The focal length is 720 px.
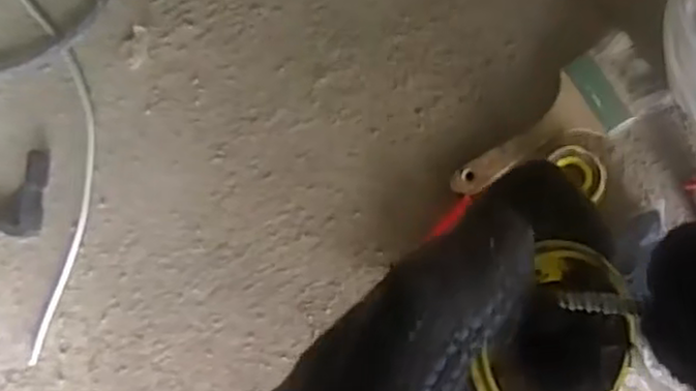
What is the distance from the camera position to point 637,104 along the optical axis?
57.5 cm

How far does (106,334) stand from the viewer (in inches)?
28.70

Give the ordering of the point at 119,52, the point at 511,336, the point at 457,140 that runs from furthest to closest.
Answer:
the point at 119,52 > the point at 457,140 > the point at 511,336

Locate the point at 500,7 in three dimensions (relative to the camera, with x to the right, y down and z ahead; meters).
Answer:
(0.138, -0.170, 0.627)

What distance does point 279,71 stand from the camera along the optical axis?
67.9 cm

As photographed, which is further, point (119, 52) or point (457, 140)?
point (119, 52)

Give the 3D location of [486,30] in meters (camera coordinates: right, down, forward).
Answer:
(0.126, -0.149, 0.629)

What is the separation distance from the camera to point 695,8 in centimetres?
35.2

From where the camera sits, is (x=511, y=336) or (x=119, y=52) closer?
(x=511, y=336)

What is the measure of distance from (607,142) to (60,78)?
513 mm

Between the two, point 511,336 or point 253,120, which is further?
point 253,120

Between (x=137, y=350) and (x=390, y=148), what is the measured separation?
0.297 m

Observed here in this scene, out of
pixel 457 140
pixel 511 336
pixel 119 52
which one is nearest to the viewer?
pixel 511 336

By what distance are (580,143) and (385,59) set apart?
0.625 ft

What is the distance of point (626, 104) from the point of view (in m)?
0.578

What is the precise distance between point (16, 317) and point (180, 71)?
27.6 centimetres

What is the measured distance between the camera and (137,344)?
2.365ft

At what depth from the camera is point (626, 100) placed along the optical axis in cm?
57.8

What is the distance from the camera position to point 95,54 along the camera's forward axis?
2.379 ft

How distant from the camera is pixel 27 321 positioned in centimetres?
75.2

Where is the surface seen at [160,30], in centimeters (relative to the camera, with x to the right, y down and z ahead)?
(-17.0, -15.8, 71.3)

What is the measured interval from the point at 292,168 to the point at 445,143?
0.142 metres

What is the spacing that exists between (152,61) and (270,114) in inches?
4.91
